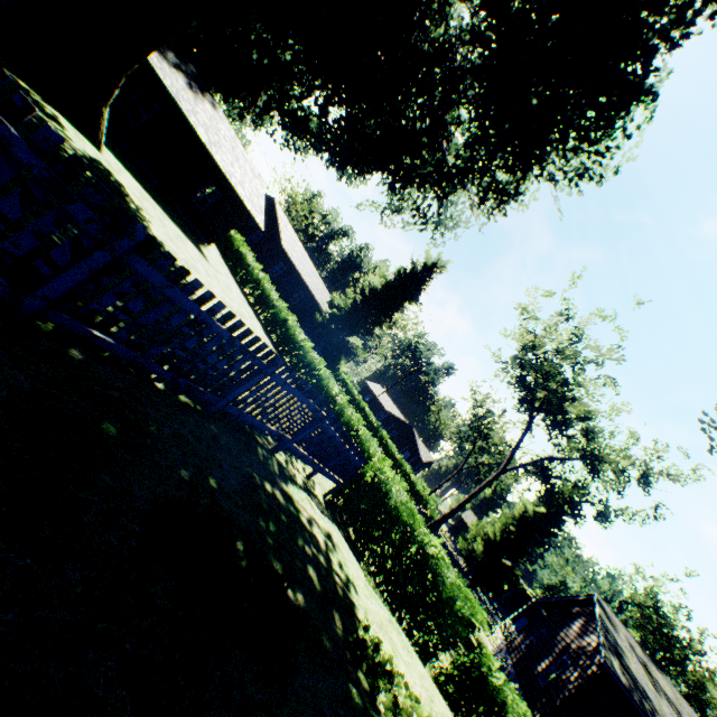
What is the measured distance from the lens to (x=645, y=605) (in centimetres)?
4634

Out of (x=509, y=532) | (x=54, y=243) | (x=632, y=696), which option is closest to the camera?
(x=54, y=243)

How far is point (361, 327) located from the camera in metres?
41.7

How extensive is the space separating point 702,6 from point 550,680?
979 inches

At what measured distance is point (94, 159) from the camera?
479 inches

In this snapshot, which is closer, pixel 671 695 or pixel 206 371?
pixel 206 371

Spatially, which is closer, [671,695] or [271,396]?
[271,396]

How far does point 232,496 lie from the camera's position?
381 centimetres

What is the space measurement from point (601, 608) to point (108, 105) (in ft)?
96.4

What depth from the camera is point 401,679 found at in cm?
437

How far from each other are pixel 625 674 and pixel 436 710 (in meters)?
13.4

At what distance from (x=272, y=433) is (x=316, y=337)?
39655 millimetres

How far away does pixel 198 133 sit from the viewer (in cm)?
1866

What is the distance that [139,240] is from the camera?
2838 millimetres

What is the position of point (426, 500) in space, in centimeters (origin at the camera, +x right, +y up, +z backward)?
(763, -1596, -4038)

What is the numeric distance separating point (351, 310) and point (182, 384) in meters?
37.6

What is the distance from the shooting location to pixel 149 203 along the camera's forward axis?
15.7m

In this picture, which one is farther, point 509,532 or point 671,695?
point 509,532

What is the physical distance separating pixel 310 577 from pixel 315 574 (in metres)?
0.18

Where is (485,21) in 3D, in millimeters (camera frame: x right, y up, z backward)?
(5187, 13734, -14625)

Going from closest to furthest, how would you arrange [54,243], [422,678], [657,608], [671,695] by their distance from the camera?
1. [54,243]
2. [422,678]
3. [671,695]
4. [657,608]

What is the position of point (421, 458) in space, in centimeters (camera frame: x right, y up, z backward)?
(1190, -1884, -6738)

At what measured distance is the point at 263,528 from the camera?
401 centimetres
